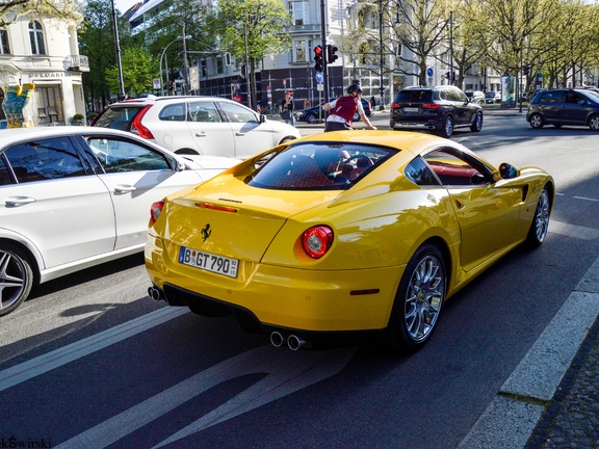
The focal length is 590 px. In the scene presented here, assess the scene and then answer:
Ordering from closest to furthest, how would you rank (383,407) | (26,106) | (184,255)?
1. (383,407)
2. (184,255)
3. (26,106)

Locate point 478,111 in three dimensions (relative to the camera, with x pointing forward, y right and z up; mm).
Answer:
(22944, 7005, 4406)

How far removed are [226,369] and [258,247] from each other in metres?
0.84

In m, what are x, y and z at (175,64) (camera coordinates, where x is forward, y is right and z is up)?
(72.92, -15.47, 19.87)

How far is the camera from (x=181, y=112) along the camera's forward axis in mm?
10325

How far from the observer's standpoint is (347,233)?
3.32 meters

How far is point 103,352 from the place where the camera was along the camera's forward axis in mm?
3909

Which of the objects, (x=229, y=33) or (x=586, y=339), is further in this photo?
(x=229, y=33)

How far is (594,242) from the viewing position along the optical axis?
6.33 m

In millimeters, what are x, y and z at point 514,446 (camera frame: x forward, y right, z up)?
(2779, 1015, -1050)

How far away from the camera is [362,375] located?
355 centimetres

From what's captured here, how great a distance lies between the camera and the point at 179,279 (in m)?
3.70

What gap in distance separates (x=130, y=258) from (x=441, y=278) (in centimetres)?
365

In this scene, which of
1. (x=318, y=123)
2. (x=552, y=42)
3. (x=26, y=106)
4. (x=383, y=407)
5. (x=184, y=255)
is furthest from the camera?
(x=552, y=42)

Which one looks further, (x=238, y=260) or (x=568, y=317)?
(x=568, y=317)

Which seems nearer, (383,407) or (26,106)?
(383,407)

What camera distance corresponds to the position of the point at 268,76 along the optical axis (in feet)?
198

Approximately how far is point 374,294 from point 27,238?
3032 millimetres

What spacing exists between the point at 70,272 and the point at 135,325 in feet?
4.23

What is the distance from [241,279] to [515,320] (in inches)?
84.6

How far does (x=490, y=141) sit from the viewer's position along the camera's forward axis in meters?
18.3

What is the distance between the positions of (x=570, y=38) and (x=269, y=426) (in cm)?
5668

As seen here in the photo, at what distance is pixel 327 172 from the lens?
13.5ft
